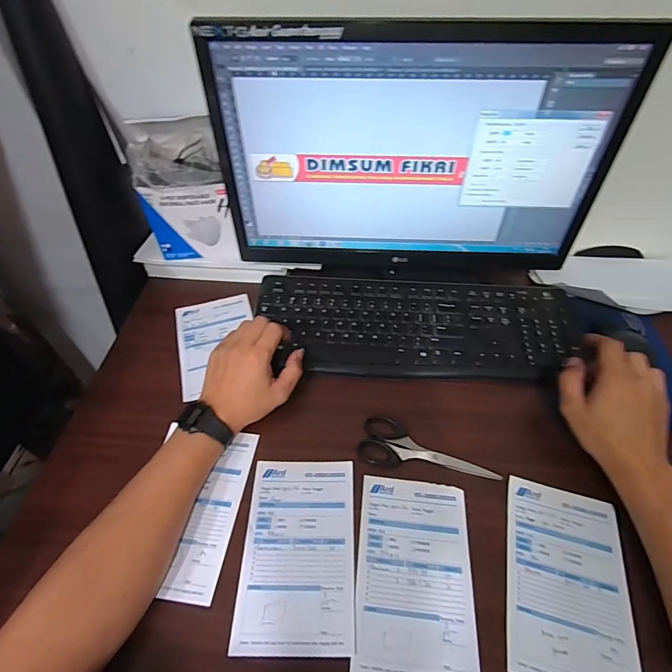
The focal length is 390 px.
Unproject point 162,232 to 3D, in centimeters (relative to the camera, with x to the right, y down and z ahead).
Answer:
(-24.4, -14.6, 55.0)

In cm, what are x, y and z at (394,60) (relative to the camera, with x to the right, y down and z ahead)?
(5.6, -26.3, 36.3)

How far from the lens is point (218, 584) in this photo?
37.5 cm

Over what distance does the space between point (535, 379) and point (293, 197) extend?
0.38 m

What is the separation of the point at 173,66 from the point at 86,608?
0.61 meters

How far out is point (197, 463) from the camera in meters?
0.40

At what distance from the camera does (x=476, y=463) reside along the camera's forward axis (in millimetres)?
439

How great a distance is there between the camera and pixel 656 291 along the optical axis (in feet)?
1.94

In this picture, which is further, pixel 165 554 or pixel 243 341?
pixel 243 341

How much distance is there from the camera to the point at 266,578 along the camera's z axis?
14.93 inches

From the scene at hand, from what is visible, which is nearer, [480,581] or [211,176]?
[480,581]

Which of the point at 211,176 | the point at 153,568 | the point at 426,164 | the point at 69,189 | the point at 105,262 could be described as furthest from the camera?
the point at 105,262

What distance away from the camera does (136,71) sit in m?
0.51

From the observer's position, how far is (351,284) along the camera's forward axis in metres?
0.58

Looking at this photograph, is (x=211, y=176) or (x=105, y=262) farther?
(x=105, y=262)

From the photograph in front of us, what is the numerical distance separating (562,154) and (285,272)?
0.39 meters

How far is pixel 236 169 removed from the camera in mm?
451

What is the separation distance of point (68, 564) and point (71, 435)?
157 millimetres

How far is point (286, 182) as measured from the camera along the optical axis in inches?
18.26

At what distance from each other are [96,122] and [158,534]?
50.0cm

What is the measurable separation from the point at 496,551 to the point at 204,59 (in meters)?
0.55

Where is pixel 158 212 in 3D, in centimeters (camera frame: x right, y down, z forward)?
(-23.9, -16.7, 52.5)

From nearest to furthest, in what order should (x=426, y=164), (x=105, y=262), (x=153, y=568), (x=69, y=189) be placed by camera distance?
(x=153, y=568) < (x=426, y=164) < (x=69, y=189) < (x=105, y=262)
